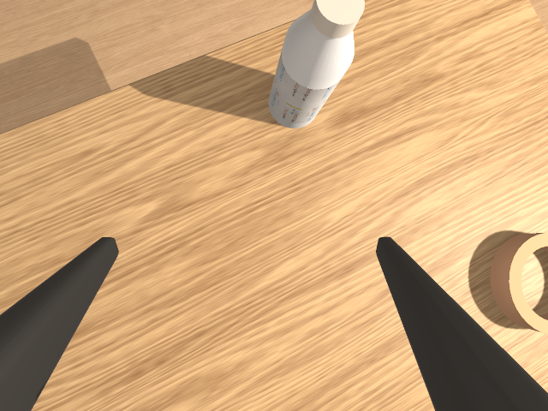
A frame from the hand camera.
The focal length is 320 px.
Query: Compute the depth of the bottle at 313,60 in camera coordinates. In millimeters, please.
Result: Depth: 220 millimeters.
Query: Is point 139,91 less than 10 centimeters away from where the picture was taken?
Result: no
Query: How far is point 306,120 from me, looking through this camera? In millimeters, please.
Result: About 314 millimeters.
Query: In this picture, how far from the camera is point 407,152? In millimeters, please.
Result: It's 347 millimeters away.
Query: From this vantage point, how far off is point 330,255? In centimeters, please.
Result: It's about 32.4 centimeters away.
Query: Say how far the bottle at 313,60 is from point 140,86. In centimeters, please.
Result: Just about 18.7 centimeters.
